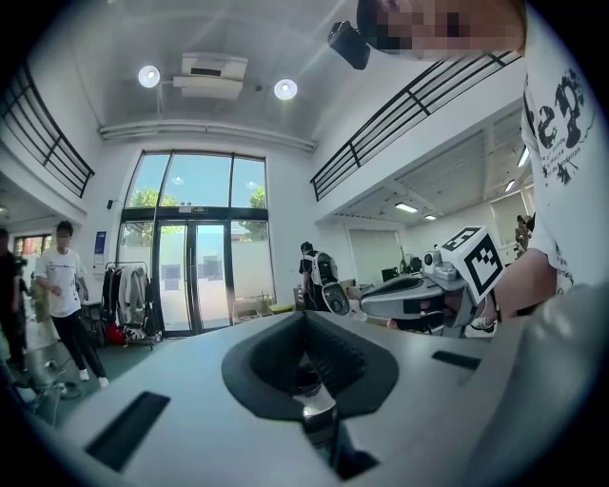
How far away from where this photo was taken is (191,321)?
271.9 cm

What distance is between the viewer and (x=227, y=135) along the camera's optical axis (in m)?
3.606

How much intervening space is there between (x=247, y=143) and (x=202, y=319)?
532.7cm

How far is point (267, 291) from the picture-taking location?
370.3cm

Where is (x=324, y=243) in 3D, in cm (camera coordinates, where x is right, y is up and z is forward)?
(58.3, 2.0, 443.8)

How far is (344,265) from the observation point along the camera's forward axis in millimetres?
4625

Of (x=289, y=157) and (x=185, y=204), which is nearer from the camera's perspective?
(x=185, y=204)

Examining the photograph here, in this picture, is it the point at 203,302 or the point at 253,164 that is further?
the point at 253,164

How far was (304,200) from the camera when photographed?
14.604 ft

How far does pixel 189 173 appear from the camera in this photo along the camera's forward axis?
10.826ft

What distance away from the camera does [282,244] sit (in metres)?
3.835

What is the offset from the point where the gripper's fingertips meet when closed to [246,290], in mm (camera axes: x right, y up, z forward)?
(-1524, -1170, 3372)

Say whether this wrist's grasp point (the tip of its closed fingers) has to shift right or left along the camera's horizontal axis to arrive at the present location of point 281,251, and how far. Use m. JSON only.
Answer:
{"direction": "left", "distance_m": 0.652}

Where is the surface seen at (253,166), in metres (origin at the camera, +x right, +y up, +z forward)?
(-1.688, 2.513, 4.214)

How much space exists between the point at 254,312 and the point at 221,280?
123.4 centimetres

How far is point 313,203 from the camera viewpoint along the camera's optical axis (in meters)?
4.568

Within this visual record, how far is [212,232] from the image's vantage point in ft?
11.291

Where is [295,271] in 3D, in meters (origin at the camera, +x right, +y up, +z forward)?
(-0.267, -0.760, 3.840)

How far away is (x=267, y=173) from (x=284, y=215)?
1.455 meters

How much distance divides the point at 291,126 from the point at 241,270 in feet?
16.241

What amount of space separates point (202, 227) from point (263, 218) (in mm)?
1692

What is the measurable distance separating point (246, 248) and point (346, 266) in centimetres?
317.6

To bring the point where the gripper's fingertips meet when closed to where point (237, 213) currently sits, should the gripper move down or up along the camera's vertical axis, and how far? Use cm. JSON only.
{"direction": "up", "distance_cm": 88.7}

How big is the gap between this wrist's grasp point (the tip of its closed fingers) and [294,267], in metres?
3.805
